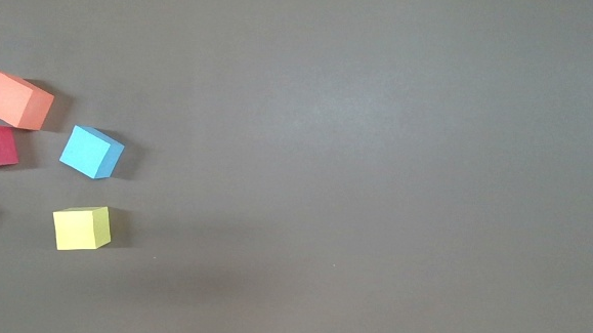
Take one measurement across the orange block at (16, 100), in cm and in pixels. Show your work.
Actual span ≈ 6.9 cm
Edge pixels: (7, 123), (26, 81)
Span in pixels = √((26 − 7)² + (123 − 81)²) = 46 px
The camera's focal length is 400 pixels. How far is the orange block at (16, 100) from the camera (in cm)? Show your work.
Distance from the camera = focal length × actual span ÷ span in pixels = 400 × 6.9 ÷ 46 = 60.0 cm
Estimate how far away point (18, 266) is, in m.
0.682
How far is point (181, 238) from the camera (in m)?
0.672
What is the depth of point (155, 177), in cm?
65.6
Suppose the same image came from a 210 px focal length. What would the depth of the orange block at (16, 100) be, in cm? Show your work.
Distance from the camera = focal length × actual span ÷ span in pixels = 210 × 6.9 ÷ 46 = 31.5 cm
